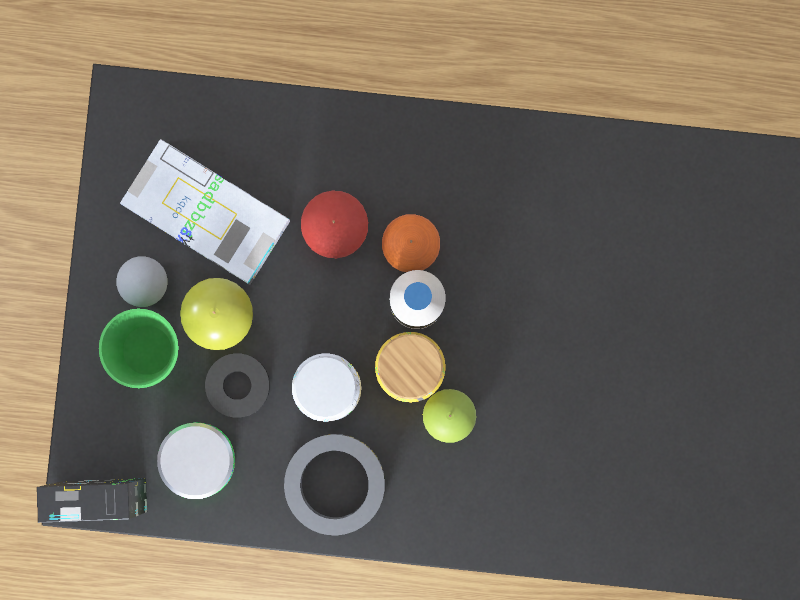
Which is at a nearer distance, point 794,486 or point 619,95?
point 794,486

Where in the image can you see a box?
(91, 500)

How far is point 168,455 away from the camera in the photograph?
272.6 cm

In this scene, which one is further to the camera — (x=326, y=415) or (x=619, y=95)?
(x=619, y=95)

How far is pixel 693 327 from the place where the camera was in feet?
9.080

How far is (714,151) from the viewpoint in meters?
2.776

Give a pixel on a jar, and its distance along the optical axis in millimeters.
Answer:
(326, 387), 2631 millimeters

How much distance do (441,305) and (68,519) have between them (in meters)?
0.461

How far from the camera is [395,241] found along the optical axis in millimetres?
2715

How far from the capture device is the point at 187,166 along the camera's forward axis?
2741mm

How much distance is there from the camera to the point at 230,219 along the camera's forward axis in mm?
2738

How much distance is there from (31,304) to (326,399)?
999 millimetres

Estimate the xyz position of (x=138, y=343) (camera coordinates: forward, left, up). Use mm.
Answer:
(2763, 295, -49)

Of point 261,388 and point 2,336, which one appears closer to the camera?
point 261,388

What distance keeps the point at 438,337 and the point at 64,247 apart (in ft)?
3.036

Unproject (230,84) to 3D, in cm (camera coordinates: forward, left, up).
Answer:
(277.9, 19.2, 24.4)

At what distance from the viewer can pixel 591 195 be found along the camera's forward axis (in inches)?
109.22

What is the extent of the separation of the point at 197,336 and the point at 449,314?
0.287 metres

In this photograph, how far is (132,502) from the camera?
8.564ft
